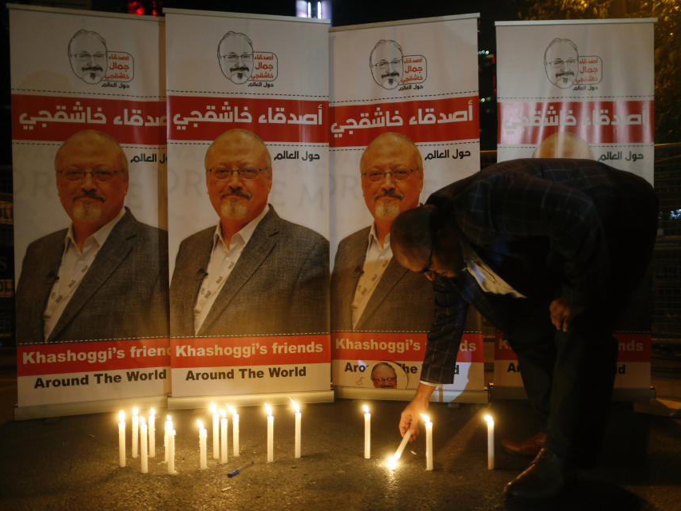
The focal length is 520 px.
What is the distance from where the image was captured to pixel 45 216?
4144mm

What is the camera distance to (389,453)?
317cm

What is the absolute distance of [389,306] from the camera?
432 cm

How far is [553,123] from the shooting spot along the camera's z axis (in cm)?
424

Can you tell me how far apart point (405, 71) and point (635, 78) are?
1.85 metres

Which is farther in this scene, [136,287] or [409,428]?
[136,287]

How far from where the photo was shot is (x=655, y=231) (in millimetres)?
2598

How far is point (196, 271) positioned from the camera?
13.9 ft

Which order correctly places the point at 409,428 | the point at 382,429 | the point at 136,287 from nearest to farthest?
the point at 409,428
the point at 382,429
the point at 136,287

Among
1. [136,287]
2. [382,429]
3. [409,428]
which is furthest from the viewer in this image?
[136,287]

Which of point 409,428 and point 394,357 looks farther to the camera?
point 394,357

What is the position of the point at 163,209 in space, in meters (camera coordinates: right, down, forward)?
(-1.48, -0.38, 4.40)

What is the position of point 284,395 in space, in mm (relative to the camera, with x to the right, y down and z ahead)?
(-456, 1146, 4281)

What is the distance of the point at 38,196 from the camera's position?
413cm

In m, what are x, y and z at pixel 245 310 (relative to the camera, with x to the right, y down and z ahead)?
(-0.77, 0.45, 4.26)

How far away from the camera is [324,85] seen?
14.2 feet

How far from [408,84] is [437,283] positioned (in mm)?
2046

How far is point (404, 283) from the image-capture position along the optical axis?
14.1 feet

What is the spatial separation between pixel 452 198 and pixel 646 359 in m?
2.75

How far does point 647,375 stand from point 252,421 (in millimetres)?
3124

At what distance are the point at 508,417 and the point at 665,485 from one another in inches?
51.2

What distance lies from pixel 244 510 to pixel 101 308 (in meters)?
2.41
